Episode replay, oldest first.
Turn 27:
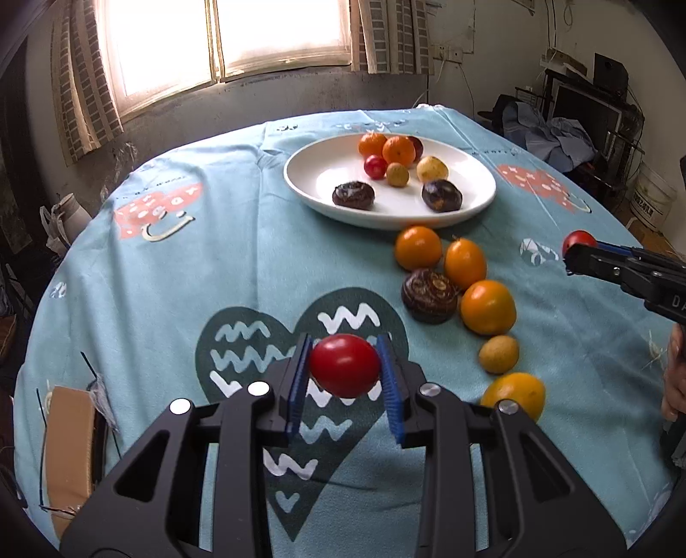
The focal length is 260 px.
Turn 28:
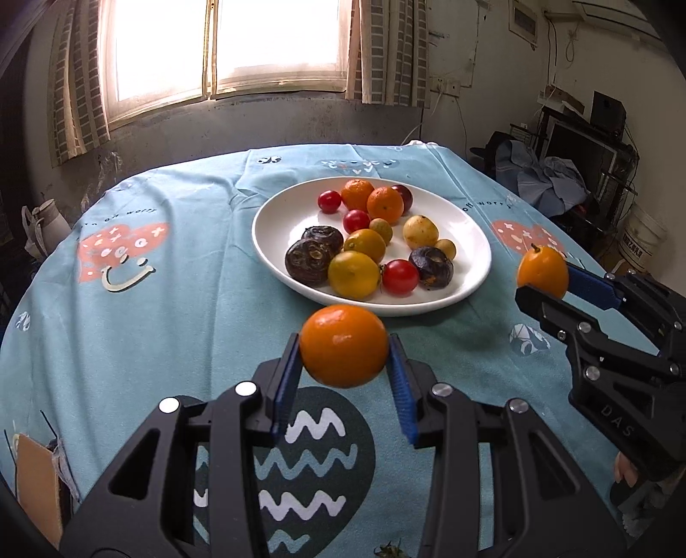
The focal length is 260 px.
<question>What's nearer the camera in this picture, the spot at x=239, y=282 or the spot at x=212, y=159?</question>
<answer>spot at x=239, y=282</answer>
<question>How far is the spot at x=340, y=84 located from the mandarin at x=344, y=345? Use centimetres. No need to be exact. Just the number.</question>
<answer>109</answer>
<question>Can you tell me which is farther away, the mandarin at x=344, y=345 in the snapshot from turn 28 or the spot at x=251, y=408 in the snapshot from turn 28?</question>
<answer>mandarin at x=344, y=345 in the snapshot from turn 28</answer>
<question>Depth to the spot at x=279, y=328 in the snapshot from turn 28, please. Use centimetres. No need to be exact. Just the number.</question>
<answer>20</answer>
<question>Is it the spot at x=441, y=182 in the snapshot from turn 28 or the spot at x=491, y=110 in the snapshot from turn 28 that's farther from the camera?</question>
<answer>spot at x=491, y=110 in the snapshot from turn 28</answer>
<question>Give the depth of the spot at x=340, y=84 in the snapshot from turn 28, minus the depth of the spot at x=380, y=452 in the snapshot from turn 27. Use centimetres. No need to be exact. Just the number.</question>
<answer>74</answer>
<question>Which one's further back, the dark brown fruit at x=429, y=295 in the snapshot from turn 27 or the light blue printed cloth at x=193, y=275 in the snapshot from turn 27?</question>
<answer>light blue printed cloth</answer>
